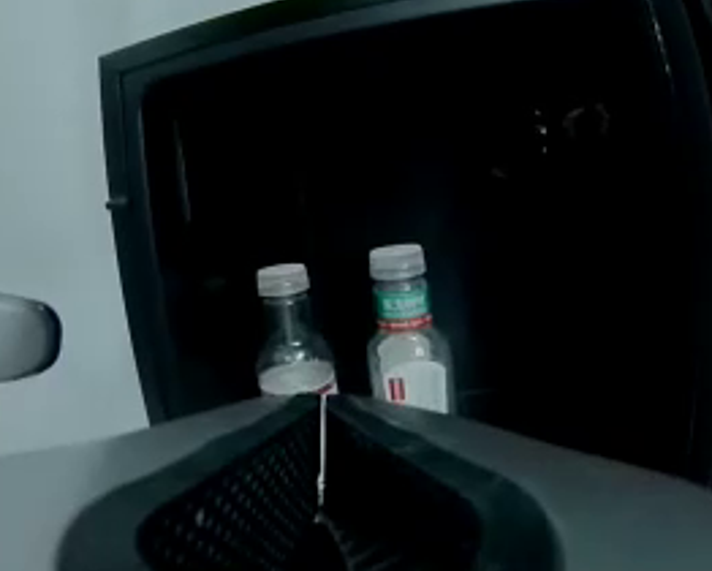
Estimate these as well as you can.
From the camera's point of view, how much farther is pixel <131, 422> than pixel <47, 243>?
Approximately 10 centimetres.
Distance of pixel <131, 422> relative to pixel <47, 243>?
Approximately 32 centimetres.
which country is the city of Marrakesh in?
Marrakesh is in Morocco.
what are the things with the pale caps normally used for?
They're bottles, normally used for holding and pouring liquids.
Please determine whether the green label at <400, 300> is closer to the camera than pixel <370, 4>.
Nope.
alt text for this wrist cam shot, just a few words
Two capped bottles by a dark opening
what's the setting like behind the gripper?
It's a dark, boxy recess or panel with a dark frame, next to a pale wall-like surface.
